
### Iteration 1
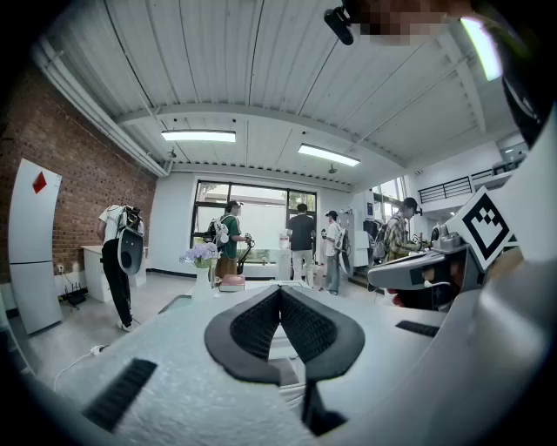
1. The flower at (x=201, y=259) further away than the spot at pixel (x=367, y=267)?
no

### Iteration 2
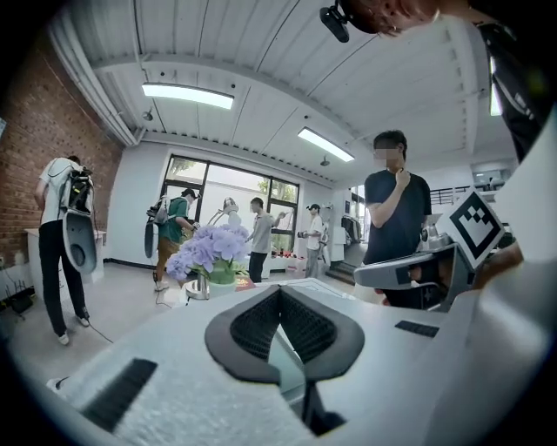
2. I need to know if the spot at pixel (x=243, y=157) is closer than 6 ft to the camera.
no
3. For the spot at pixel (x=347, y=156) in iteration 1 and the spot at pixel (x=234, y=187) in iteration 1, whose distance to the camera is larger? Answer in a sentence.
When the spot at pixel (x=347, y=156) in iteration 1 and the spot at pixel (x=234, y=187) in iteration 1 are compared by camera distance, the farther is the spot at pixel (x=234, y=187) in iteration 1.
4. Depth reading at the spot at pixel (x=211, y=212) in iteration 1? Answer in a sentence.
As far as I can tell, the spot at pixel (x=211, y=212) in iteration 1 is 10.6 ft from the camera.
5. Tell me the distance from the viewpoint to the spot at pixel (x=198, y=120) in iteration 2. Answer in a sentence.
The z-distance from the camera to the spot at pixel (x=198, y=120) in iteration 2 is 5.8 ft.
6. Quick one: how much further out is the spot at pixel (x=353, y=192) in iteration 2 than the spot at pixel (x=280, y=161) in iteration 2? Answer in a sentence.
Along the optical axis, the spot at pixel (x=353, y=192) in iteration 2 is offset behind the spot at pixel (x=280, y=161) in iteration 2 by 6.3 ft.
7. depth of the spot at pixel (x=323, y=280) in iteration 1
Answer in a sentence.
The estimated depth of the spot at pixel (x=323, y=280) in iteration 1 from the camera is 9.5 ft.
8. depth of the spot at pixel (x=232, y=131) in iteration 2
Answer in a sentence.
The estimated depth of the spot at pixel (x=232, y=131) in iteration 2 from the camera is 7.1 ft.
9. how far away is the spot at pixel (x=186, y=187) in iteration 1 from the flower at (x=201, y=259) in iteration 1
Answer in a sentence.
The vector from the flower at (x=201, y=259) in iteration 1 to the spot at pixel (x=186, y=187) in iteration 1 has a length of 10.9 ft.
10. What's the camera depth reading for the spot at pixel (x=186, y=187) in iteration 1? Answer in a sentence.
The range from the camera to the spot at pixel (x=186, y=187) in iteration 1 is 9.5 ft.
